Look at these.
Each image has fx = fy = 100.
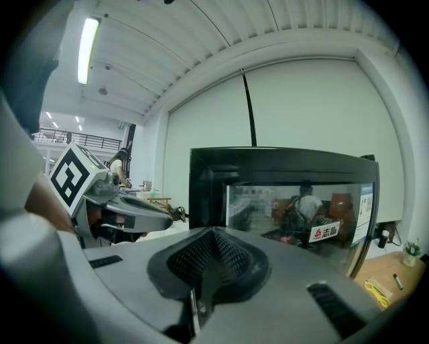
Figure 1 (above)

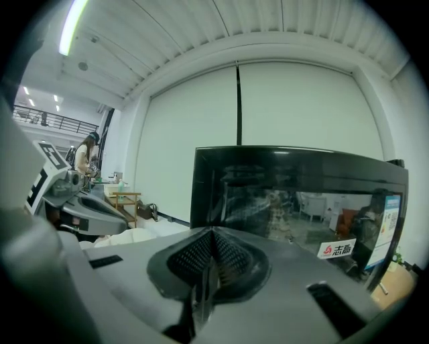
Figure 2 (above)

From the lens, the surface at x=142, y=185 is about 1400 mm away.
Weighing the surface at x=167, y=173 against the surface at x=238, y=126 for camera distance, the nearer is the surface at x=238, y=126.
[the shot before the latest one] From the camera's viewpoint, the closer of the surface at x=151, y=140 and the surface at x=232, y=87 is the surface at x=232, y=87.
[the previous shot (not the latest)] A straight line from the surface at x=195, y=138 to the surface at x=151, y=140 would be 1142 mm long.
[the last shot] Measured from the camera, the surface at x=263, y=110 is 834 mm away.
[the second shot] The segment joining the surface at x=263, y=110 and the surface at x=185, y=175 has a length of 1047 mm.
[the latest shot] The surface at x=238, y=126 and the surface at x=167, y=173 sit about 975 mm from each other.
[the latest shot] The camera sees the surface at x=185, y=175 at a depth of 1095 mm.
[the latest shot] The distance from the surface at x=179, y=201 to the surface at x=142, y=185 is 805 mm.
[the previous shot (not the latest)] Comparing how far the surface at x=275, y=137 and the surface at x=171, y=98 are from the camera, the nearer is the surface at x=275, y=137.
